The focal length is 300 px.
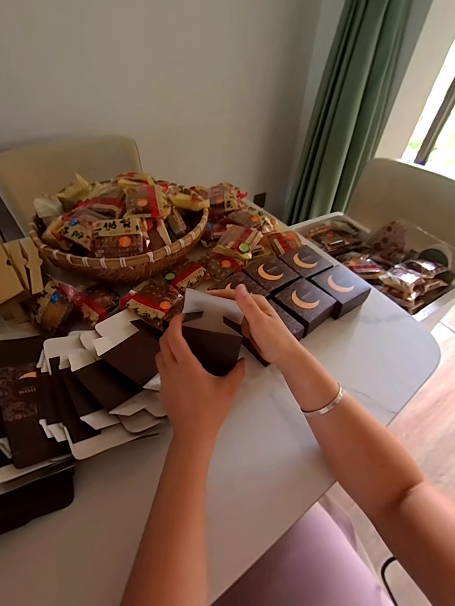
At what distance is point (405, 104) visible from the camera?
1220mm

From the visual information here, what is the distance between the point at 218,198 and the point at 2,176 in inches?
24.84

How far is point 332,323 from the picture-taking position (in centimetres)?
58.0

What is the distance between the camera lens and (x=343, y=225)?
951mm

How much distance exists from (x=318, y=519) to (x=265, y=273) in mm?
464

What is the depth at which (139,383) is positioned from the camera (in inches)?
16.42

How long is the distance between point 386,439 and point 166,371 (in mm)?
283

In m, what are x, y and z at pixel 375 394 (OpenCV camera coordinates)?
(0.255, 0.158, 0.509)

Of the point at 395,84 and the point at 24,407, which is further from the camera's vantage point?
the point at 395,84

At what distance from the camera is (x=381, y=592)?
0.481m

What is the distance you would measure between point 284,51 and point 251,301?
1422 millimetres

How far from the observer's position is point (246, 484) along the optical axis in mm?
381

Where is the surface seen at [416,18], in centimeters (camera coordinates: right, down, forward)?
(62.6, -94.2, 97.9)

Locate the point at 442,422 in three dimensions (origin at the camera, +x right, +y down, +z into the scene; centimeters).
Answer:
(87.6, 48.6, 120.6)

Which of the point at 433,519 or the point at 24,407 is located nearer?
the point at 433,519

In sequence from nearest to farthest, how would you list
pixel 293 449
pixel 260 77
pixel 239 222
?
1. pixel 293 449
2. pixel 239 222
3. pixel 260 77

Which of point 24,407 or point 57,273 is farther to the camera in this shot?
point 57,273

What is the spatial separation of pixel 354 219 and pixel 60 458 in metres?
1.042

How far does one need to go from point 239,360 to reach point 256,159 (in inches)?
59.28

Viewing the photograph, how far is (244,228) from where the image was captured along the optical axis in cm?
66.0

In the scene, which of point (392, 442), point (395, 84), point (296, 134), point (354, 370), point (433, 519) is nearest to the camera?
point (433, 519)

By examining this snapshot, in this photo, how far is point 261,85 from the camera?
4.500 feet

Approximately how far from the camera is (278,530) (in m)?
0.353
